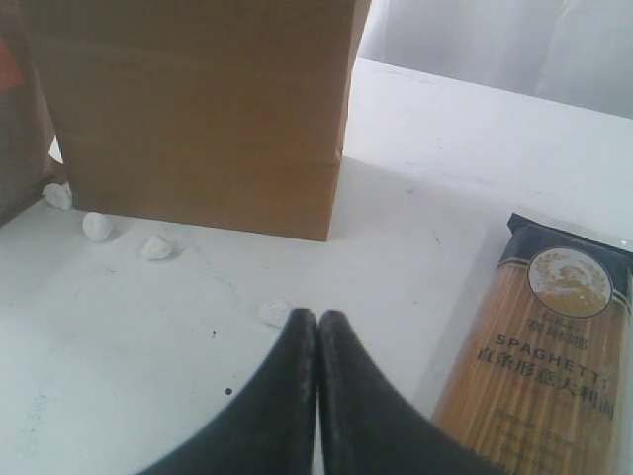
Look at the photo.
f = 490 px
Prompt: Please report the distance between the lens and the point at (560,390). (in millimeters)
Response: 263 millimetres

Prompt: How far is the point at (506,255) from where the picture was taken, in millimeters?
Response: 365 millimetres

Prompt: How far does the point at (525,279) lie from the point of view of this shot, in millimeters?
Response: 333 millimetres

